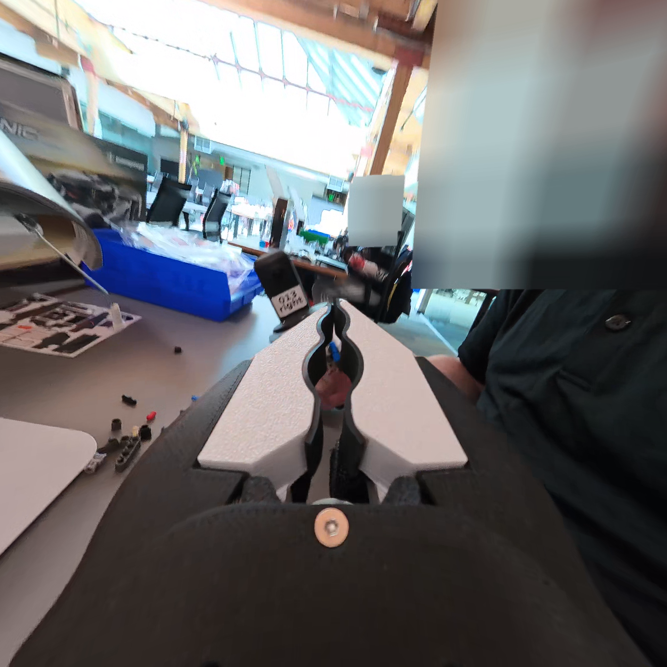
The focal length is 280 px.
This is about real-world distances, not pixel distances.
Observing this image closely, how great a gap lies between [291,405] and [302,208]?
11.139ft

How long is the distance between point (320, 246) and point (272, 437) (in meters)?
2.94

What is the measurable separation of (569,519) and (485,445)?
0.23 m

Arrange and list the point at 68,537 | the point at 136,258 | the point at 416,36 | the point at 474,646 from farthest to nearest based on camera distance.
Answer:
the point at 416,36
the point at 136,258
the point at 68,537
the point at 474,646

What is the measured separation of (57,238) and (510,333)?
44.9 cm

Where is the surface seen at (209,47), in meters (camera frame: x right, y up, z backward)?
(-1.920, 4.430, -4.339)

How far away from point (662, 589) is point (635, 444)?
81 mm

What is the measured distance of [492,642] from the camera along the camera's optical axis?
3.8 centimetres

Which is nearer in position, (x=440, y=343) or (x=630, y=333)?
(x=630, y=333)

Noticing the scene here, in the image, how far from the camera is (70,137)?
1.524ft

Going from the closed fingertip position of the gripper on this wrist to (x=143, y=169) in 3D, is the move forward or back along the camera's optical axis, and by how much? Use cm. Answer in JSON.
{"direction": "forward", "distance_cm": 45.5}

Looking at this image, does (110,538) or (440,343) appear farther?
(440,343)

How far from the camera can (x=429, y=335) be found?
365.2 cm

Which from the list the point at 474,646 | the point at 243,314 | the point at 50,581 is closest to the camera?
the point at 474,646

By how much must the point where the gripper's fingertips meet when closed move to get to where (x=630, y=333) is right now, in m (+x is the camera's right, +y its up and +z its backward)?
(0.233, -0.015, -0.068)

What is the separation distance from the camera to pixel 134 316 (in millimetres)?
470

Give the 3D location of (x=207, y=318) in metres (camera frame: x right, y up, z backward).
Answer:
(-0.240, 0.028, -0.533)

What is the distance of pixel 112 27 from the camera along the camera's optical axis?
14.138 ft

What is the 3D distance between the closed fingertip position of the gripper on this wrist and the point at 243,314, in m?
0.49

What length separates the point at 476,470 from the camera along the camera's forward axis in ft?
0.20

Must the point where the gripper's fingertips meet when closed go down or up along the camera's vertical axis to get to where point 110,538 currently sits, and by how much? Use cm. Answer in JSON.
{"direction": "down", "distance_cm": 5.3}

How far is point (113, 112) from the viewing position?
4.94 m

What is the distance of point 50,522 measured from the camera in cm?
18.5

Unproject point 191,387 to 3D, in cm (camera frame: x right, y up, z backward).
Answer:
(-17.4, -6.6, -34.4)

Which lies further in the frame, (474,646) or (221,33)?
(221,33)

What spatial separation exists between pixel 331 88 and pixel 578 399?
597.8cm

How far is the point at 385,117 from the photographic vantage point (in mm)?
3536
